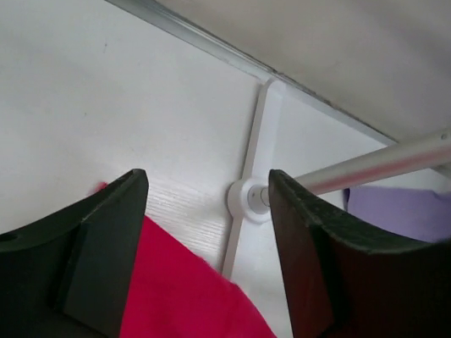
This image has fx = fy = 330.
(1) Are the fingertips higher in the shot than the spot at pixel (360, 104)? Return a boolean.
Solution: False
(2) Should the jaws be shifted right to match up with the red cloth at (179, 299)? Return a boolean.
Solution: False
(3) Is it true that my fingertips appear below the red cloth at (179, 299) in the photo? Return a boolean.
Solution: False
